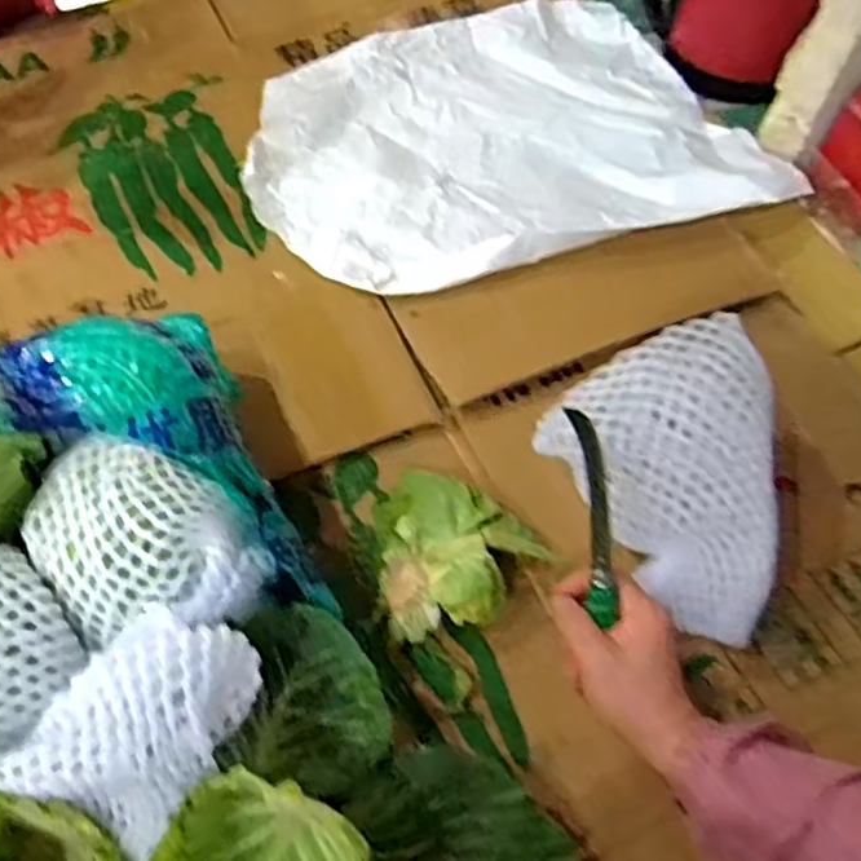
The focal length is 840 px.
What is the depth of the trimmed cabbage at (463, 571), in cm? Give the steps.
Endpoints: (381, 556), (552, 556)
Real span ≈ 12.2 cm
Span in pixels = 552 - 381 = 171 px
Distance from the camera = focal length × real span / span in pixels = 840 × 12.2 / 171 = 59.9 cm
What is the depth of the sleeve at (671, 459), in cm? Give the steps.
Endpoints: (564, 394), (753, 636)
Real span ≈ 20.8 cm
Span in pixels = √((753 - 564)² + (636 - 394)²) = 307 px
Distance from the camera = focal length × real span / span in pixels = 840 × 20.8 / 307 = 56.9 cm
